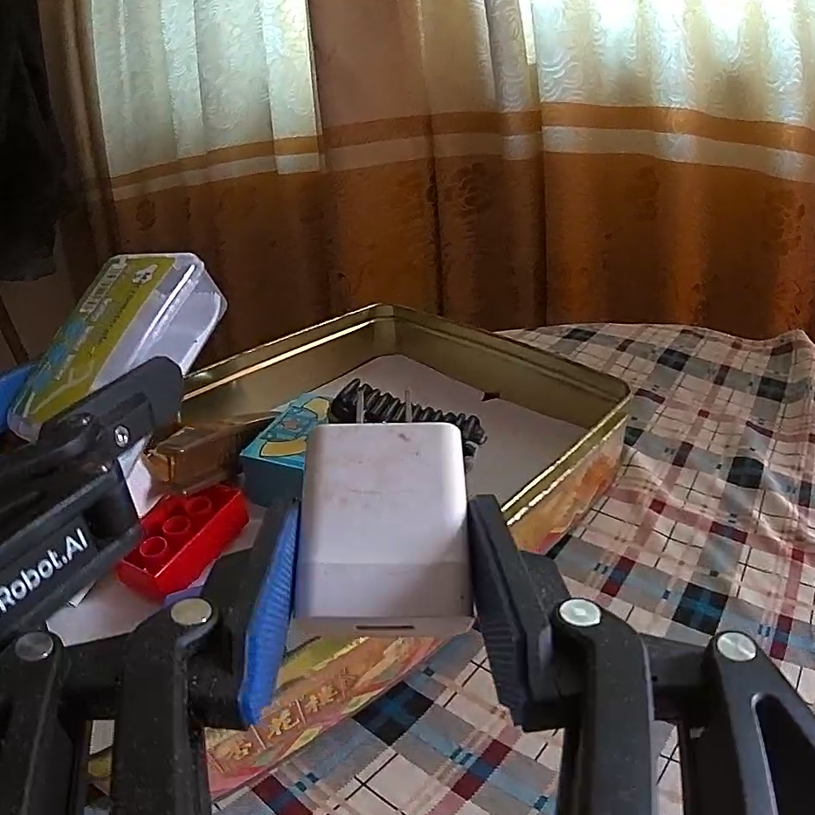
need width of the white plug adapter near (381, 552)

Looks like 3.5cm.

Checking: how far is the white plug adapter near (381, 552) from the checked cloth near (783, 500)?

Around 24.5cm.

Let me know the depth of the white plug adapter near (381, 552).

Roughly 10.5cm.

